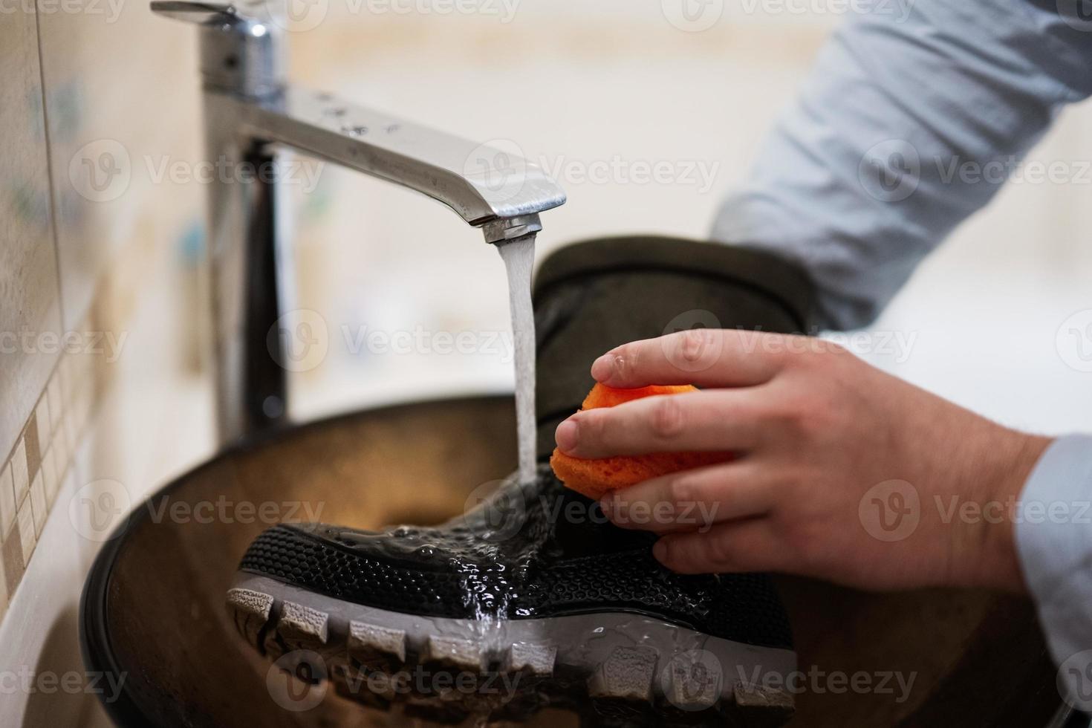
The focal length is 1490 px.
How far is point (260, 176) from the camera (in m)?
0.757
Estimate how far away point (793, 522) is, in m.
0.573
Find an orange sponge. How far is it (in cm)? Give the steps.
Location: (626, 465)
Edges: (554, 472), (731, 454)
Apparent size = √((731 − 554)² + (472 − 454)²) = 178 px
Physical size ≈ 7.0 cm
Distance = focal length × physical size ÷ apparent size = 1490 × 7.0 ÷ 178 = 58.6 cm
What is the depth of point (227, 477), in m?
0.716
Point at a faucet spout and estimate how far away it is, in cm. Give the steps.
Location: (408, 158)
Edges: (235, 99), (559, 204)
Apparent size = √((559 − 235)² + (204 − 99)²) = 341 px
Physical size ≈ 14.5 cm
Distance = focal length × physical size ÷ apparent size = 1490 × 14.5 ÷ 341 = 63.4 cm
